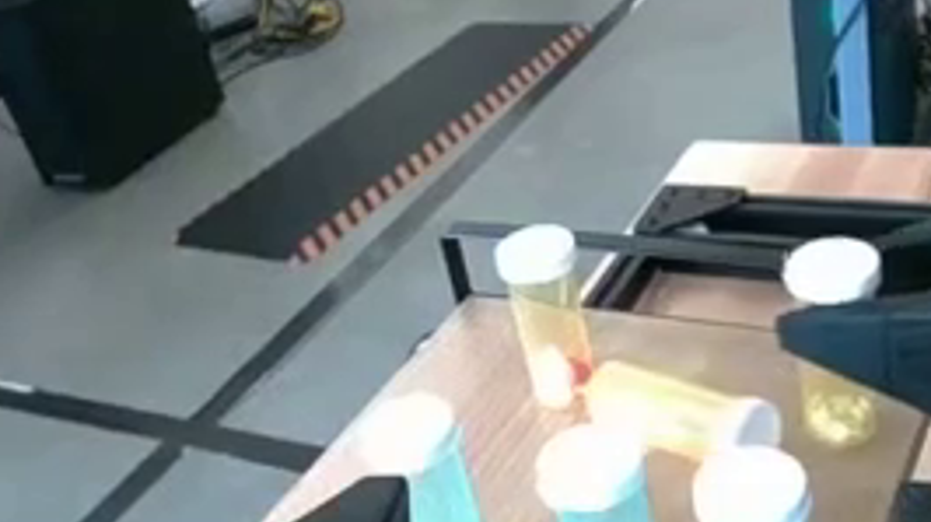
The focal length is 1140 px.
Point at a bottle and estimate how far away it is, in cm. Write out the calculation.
Location: (537, 257)
Edges: (532, 226), (559, 409)
Span in pixels = √((559 − 532)² + (409 − 226)²) = 185 px
Physical span ≈ 6.7 cm
Depth = focal length × physical span / span in pixels = 1140 × 6.7 / 185 = 41.3 cm
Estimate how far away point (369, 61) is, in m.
3.767
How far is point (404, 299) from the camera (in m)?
2.428
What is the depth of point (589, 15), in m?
3.730
